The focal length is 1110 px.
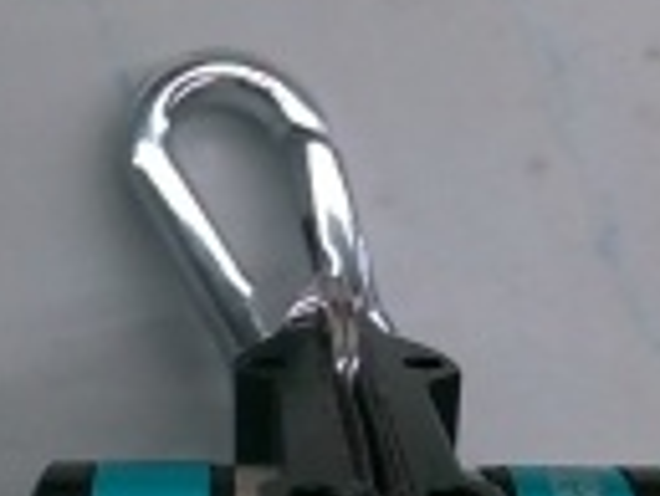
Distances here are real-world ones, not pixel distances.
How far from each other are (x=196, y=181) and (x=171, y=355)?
21 millimetres

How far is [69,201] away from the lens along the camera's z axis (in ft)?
0.42

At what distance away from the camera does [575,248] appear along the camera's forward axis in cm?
14.7

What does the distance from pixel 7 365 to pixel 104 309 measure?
1.3 centimetres

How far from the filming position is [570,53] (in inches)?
6.13

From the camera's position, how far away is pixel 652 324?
0.15 metres

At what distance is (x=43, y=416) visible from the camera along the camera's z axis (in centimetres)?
11.9

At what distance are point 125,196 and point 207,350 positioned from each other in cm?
2.0

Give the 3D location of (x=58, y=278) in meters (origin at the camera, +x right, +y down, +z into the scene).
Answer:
(-0.031, 0.004, 0.124)

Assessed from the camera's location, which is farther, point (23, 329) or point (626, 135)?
point (626, 135)

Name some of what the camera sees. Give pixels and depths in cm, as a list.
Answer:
- shiny silver carabiner [232,186]: 13.4 cm

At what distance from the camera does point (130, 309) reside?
0.413 feet

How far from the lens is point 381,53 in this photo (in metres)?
0.15

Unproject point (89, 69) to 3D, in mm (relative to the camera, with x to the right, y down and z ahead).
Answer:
(-29, -21, 133)

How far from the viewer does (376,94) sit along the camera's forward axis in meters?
0.14

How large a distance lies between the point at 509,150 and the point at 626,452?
0.04 meters
